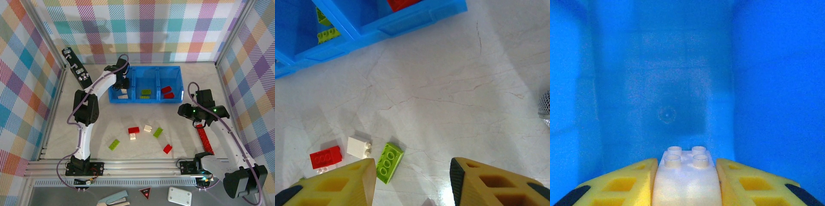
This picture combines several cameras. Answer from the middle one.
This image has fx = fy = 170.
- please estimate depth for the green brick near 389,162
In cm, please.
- approximately 27.4 cm
